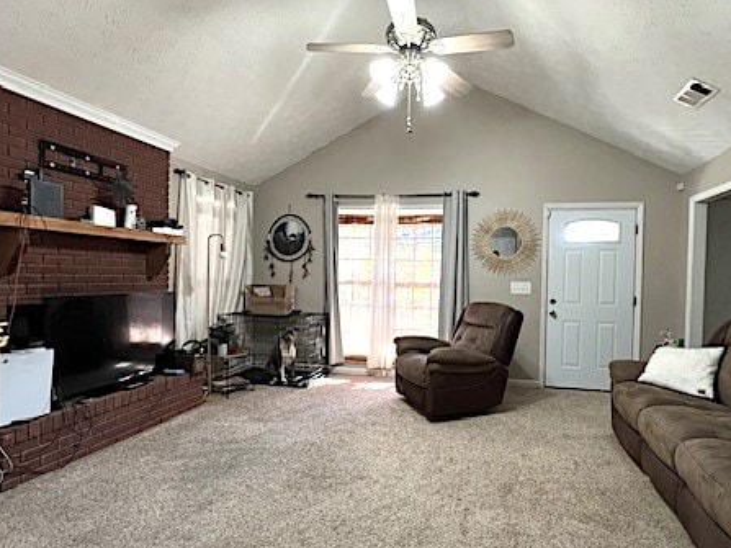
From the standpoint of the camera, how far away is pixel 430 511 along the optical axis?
2645 mm

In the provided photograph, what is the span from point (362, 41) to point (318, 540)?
3935 mm

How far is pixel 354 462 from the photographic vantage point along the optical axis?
3.38 metres

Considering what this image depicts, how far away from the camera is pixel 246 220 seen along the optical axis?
20.8 feet

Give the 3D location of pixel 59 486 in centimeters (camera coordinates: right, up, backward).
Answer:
(-172, -121, -304)

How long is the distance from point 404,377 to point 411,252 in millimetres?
1832

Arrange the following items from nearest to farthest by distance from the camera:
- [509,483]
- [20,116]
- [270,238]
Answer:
[509,483]
[20,116]
[270,238]

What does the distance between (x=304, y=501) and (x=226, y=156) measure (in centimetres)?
395

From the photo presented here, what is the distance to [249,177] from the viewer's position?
6.34 meters

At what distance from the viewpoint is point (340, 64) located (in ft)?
15.7

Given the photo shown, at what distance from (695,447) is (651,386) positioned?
4.40 feet

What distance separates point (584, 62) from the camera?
3.95 meters

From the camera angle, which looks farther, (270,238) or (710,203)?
(270,238)

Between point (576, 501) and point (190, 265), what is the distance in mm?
4136

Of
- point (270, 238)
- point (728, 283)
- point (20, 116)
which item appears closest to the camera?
point (20, 116)

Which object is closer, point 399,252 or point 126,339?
point 126,339

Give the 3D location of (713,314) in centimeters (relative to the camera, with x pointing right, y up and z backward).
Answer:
(365, -43, -512)

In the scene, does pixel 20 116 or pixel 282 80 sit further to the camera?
pixel 282 80

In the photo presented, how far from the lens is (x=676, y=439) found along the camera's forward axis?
243 centimetres

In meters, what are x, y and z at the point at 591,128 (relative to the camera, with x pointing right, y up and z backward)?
(2.38, 1.53, -5.30)

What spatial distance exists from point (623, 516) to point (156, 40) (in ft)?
13.3

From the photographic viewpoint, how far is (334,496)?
2.85m

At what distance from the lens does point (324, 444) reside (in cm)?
375
